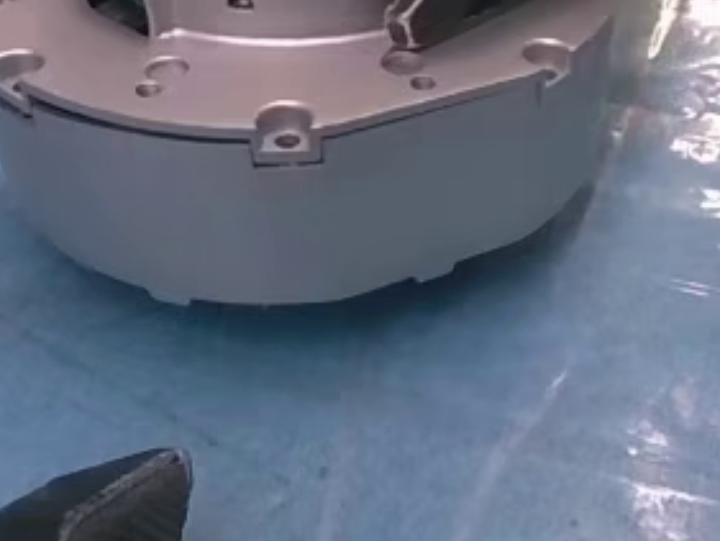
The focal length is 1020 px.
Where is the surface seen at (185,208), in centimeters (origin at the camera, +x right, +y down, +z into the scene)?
(-2.0, -0.7, 12.1)

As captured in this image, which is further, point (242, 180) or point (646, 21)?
point (646, 21)

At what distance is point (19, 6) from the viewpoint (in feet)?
0.447

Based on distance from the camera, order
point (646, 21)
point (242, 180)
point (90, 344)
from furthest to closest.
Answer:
1. point (646, 21)
2. point (90, 344)
3. point (242, 180)

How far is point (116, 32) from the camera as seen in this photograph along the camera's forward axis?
0.130 m

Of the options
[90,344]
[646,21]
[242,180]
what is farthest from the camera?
[646,21]

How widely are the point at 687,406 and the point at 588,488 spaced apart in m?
0.020

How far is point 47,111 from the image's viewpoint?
12.0 centimetres

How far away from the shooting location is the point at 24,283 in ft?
0.504

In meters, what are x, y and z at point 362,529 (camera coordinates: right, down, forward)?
(0.000, 0.031, 0.116)

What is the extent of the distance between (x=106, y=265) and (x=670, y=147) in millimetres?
99

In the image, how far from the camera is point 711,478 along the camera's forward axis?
0.393 ft

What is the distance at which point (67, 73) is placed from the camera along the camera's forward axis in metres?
0.122

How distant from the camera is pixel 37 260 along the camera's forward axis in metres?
0.158

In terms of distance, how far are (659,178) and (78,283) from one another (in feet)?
0.311

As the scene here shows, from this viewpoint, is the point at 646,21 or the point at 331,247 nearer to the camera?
the point at 331,247

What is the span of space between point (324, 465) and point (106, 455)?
2.7 centimetres

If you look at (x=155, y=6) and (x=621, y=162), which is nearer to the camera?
(x=155, y=6)

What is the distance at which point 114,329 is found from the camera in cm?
14.5

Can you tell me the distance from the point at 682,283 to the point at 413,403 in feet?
0.154

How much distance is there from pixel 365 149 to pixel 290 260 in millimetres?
18

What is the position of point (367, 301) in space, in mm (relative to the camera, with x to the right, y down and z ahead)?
(1, 5, 147)

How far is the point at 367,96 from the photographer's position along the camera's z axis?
11.6cm
